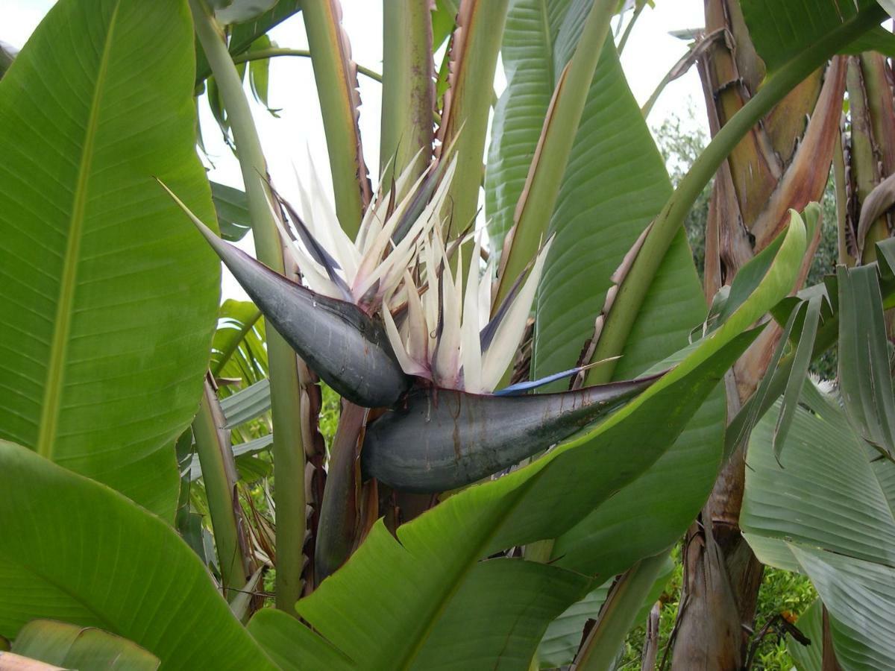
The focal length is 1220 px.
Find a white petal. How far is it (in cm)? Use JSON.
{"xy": [471, 327], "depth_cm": 117.6}
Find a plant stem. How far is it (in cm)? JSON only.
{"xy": [699, 180], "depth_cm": 148.5}
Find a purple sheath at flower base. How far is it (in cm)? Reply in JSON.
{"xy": [479, 432], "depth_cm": 114.7}
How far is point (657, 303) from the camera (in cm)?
153.3
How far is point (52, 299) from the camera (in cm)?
136.8
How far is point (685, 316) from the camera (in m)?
1.513
